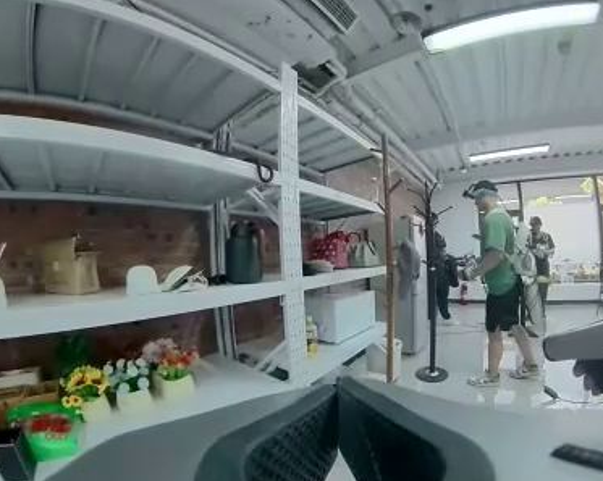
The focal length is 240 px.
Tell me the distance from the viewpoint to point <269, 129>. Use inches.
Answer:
55.2
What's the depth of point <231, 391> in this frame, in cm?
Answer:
84.9
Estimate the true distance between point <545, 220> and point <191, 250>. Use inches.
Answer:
237.5
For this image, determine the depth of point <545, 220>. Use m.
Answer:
3.613
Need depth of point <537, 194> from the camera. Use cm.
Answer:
375.4
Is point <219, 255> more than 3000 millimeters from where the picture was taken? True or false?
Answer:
False
